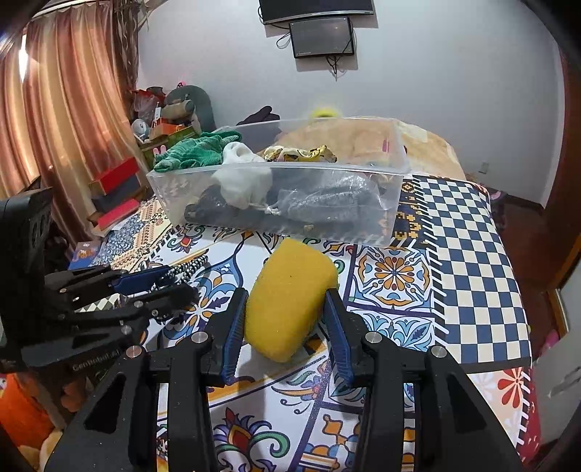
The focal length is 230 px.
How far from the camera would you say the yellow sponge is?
~10.6 cm

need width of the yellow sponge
~3.8 cm

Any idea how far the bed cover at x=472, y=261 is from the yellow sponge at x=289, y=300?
~16.7 cm

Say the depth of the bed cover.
~14.4 cm

